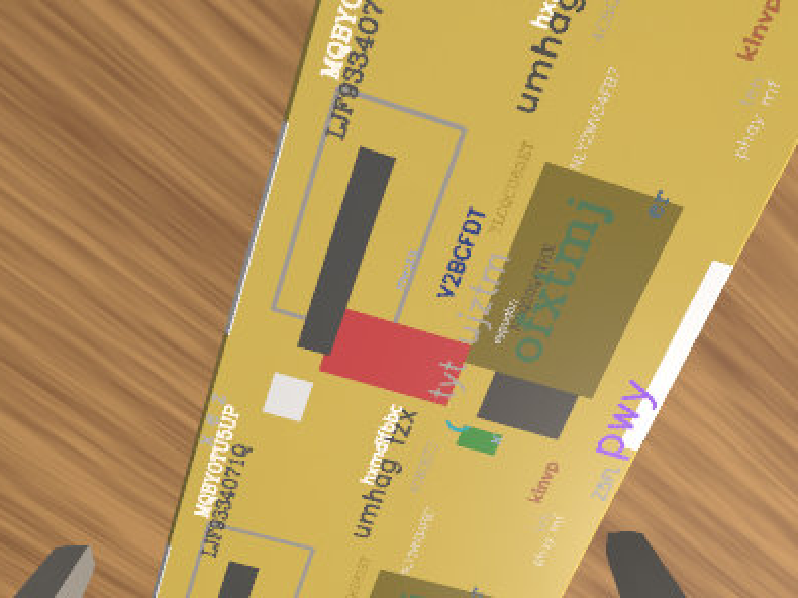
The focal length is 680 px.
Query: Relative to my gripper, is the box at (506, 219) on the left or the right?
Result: It's right for the box at (506, 219).
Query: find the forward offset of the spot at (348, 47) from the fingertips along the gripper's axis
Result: Approx. 5 mm.
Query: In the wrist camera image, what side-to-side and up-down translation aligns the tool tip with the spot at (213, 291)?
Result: The move is 46 mm to the left and 9 mm up.
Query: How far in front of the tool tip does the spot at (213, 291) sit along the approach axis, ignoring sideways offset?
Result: 92 mm in the pointing direction.
